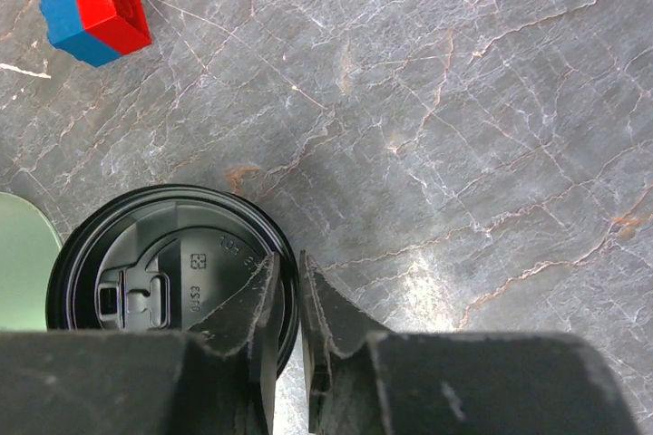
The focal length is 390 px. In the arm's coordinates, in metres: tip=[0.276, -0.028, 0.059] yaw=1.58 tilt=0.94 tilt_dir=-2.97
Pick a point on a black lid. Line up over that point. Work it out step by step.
Black lid: pixel (166, 251)
Spot straight below the gripper: (290, 262)
Error right in the picture ≈ -0.052 m
Error up in the picture ≈ 0.003 m
Picture right, in the arm's axes = (cos(yaw), sin(yaw)) = (cos(1.58), sin(1.58)) = (-0.009, 1.000)
Picture up, in the arm's axes = (-sin(yaw), cos(yaw)) = (-1.000, -0.009)
Move = error right · picture right + error up · picture up = -0.052 · (-0.009, 1.000) + 0.003 · (-1.000, -0.009) = (-0.003, -0.052) m
Target = tip + move = (0.276, -0.028) + (-0.003, -0.052) = (0.273, -0.080) m
Distance to move = √((-0.003)² + (-0.052)²) = 0.052 m
Already lined up (within 0.02 m)? 0.052 ≥ 0.02, so no
